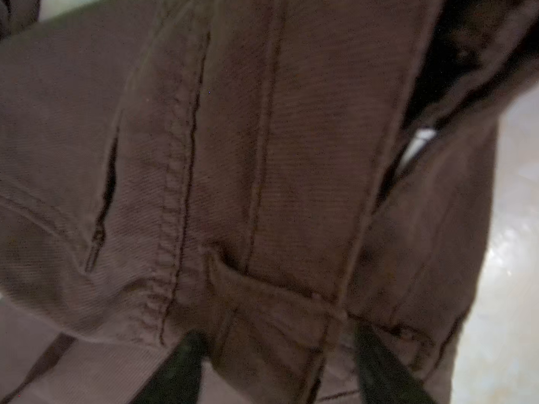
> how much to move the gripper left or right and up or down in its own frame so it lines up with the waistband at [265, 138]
left: 0.1 inches / up: 2.8 inches
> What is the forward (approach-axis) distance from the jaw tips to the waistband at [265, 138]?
0.5 inches
